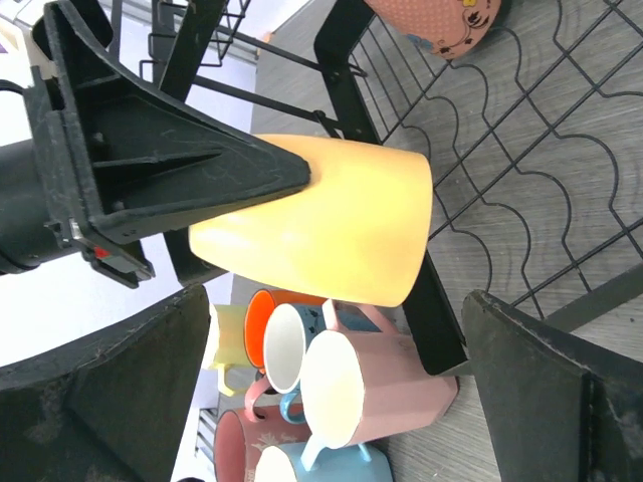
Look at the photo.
1. Which of the pink cup near (374, 397) or the yellow cup near (329, 243) could a straight wire from the camera reach using the shorter length?
the yellow cup
2. If pixels are streamed from the bottom row upward, does the yellow cup near (329, 243) arrive after the pink cup near (374, 397)?
yes
3. Under the convention that brightness falls off with distance from the lens in a depth image, which object shows up more dimly, the pink cup near (374, 397) or the yellow cup near (329, 243)?
the pink cup
